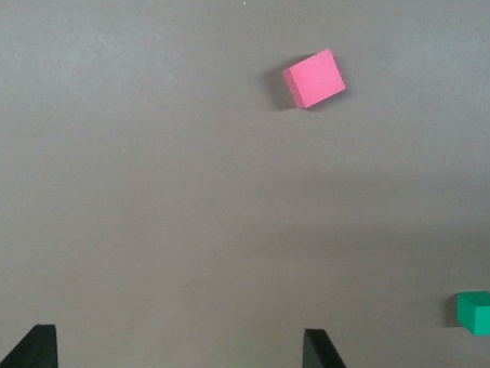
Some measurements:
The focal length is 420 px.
Side to side, the width of the pink cube at (315,80) is about 2.6in.
From where the picture was taken, the green cube at (480,311) is about 25.5in away.
The range from the camera to the pink cube at (315,80) is 22.3in.
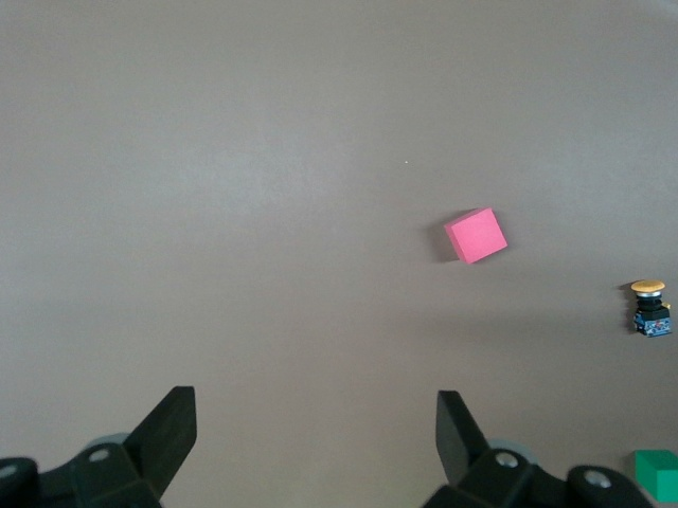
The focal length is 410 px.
From where the picture was taken, the pink cube at (477,235) is about 22.2in away.
The range from the camera to the green cube at (655,465) is 24.0in.
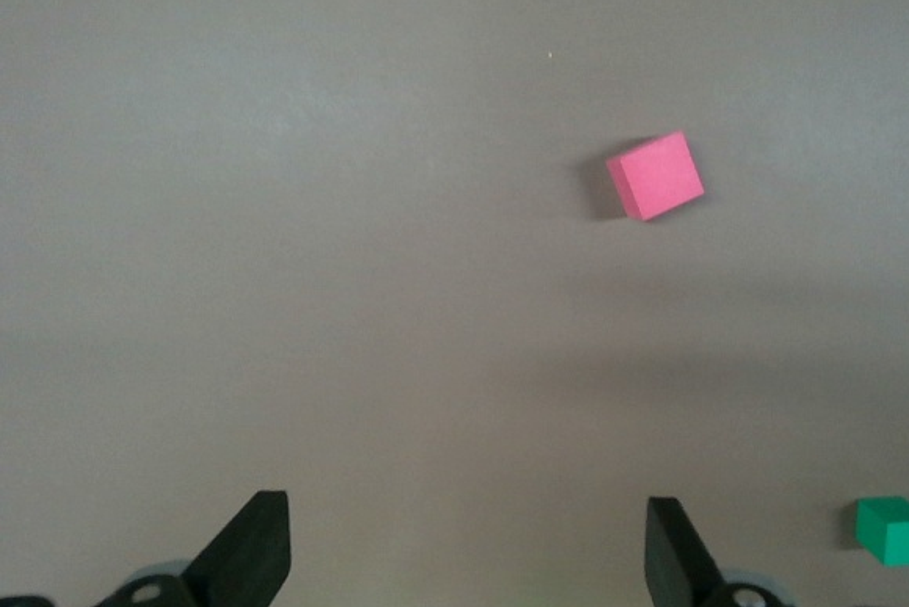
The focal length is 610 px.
From where the picture was taken, the green cube at (894,529) is about 24.5in away.
The range from the camera to the pink cube at (655,178) is 20.8in.
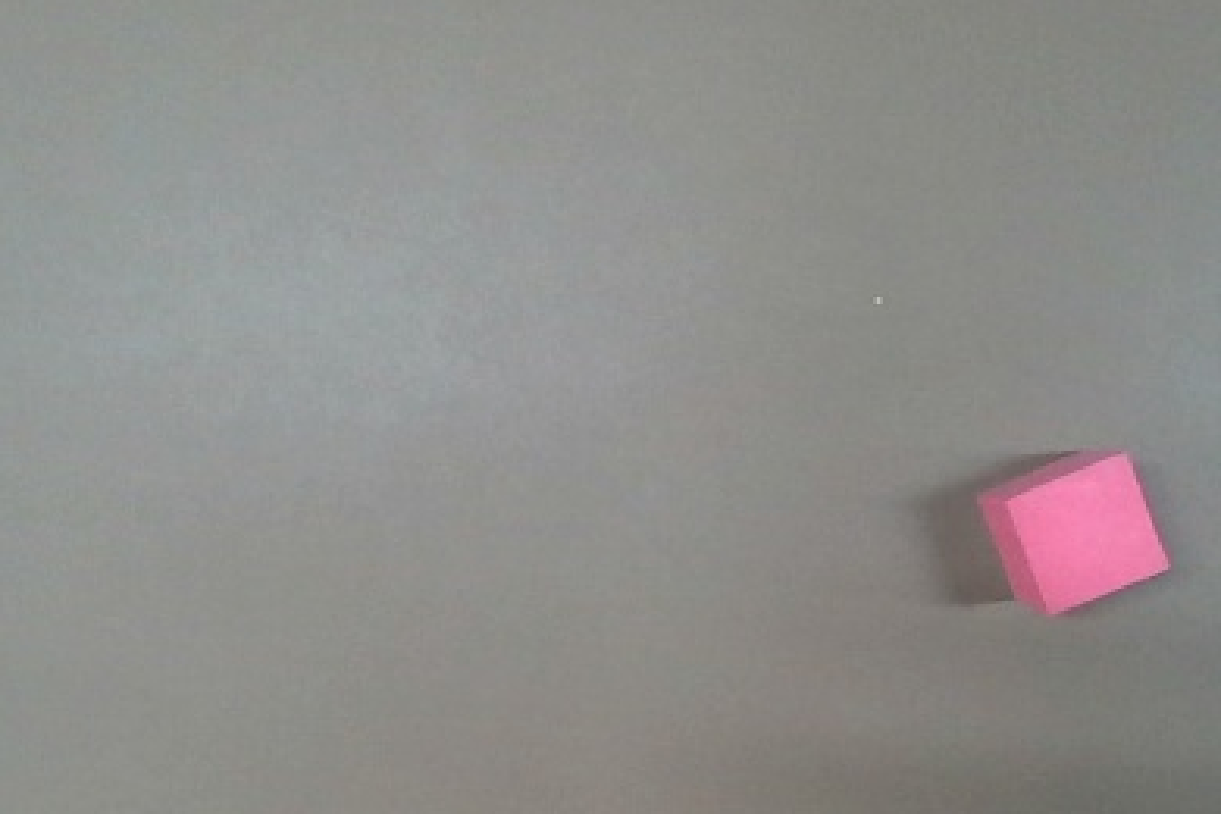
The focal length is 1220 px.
From where the picture was taken, the pink cube is about 22.1in away.
